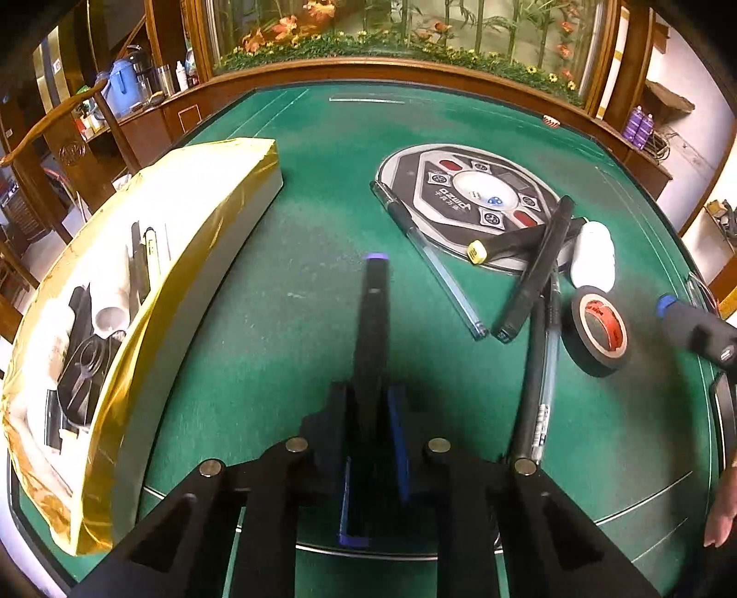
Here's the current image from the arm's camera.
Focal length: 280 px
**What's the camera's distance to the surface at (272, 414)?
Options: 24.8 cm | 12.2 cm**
12.2 cm

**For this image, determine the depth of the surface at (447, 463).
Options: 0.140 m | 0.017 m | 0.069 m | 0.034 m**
0.069 m

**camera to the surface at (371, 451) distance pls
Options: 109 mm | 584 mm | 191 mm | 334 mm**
109 mm

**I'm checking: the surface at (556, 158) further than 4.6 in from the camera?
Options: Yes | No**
Yes

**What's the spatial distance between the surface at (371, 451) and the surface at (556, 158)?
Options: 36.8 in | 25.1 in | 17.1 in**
17.1 in

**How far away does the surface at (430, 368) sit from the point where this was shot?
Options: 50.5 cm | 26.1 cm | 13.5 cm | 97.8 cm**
13.5 cm

